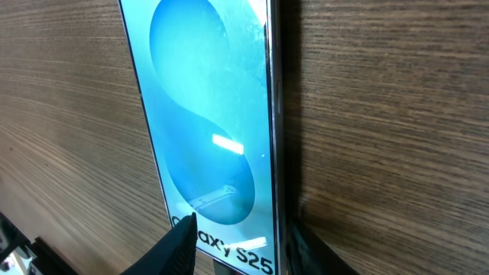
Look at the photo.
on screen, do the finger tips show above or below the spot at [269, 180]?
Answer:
below
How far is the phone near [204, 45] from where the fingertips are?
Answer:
68 mm
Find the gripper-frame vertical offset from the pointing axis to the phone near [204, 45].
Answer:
up 64 mm
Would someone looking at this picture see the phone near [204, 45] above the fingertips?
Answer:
yes
